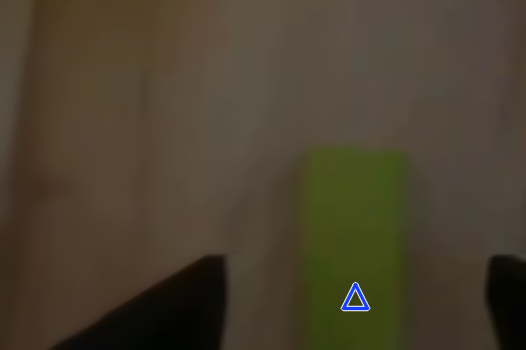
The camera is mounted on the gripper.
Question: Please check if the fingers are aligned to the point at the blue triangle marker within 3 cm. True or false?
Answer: True

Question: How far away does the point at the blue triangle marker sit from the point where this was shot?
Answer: Approx. 13 cm

